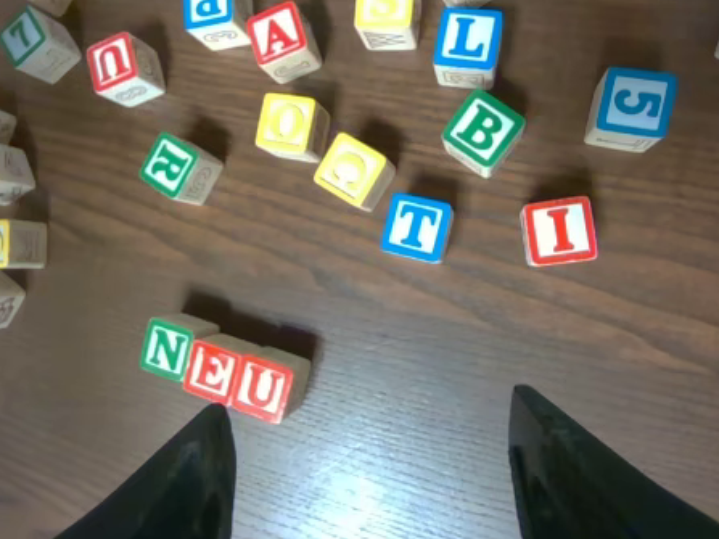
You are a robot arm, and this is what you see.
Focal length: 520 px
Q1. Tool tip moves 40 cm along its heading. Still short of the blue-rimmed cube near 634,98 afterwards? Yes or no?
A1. No.

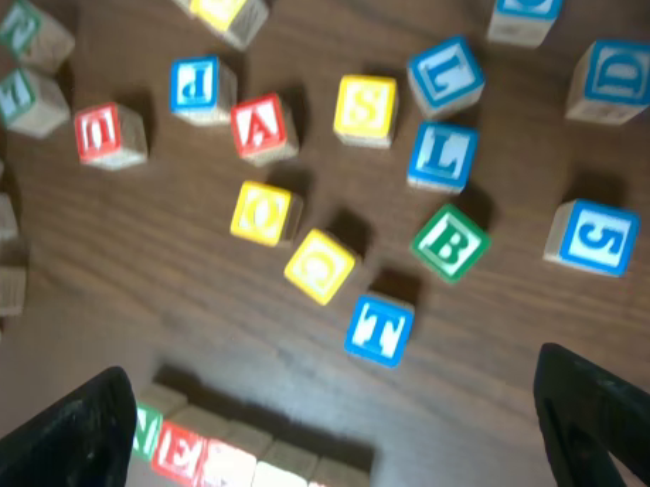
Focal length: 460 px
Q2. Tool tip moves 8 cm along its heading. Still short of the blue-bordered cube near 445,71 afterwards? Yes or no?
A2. Yes.

